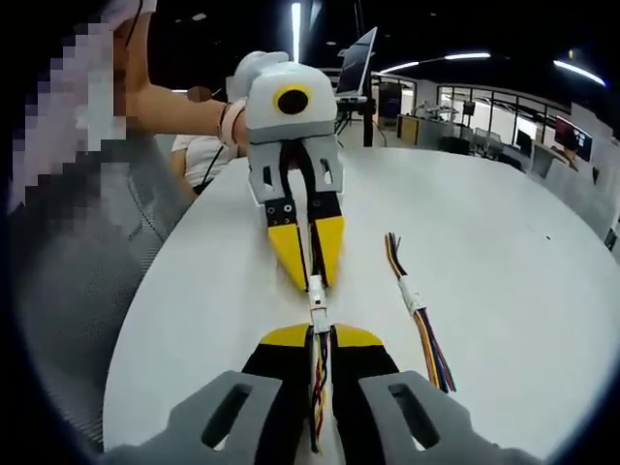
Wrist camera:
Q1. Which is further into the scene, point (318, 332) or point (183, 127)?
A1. point (183, 127)

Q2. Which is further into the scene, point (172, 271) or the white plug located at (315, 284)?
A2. point (172, 271)

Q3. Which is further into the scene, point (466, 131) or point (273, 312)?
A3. point (466, 131)

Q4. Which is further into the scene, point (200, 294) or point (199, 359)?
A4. point (200, 294)

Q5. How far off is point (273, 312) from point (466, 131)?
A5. 192.4 inches

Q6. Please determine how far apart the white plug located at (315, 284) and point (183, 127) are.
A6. 11.0 inches

